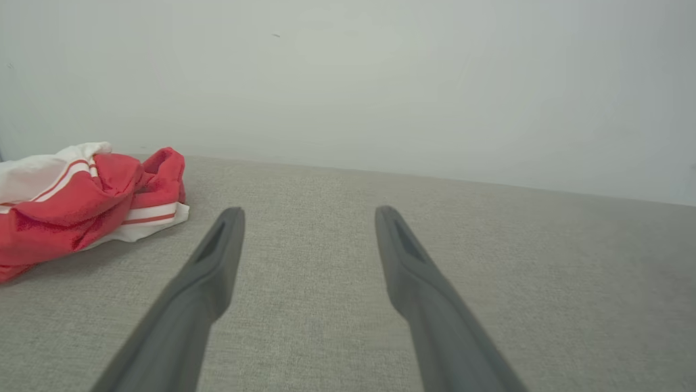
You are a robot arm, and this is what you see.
Determine whether the point at (223, 254) is located at a distance greater than 1.7 in from the camera. Reply YES or NO.
YES

So how far away from us is the point at (679, 147) in this picture in inches?
About 26.1 in

Please tell me the depth of the point at (642, 316) as seen from the camera. (in inches)
About 11.3 in

Does the point at (575, 55) lie farther from the camera than the point at (269, 338)? Reply YES or NO.
YES

Given 30 in, is the point at (149, 44) nearer the camera than that? Reply YES or NO.
YES

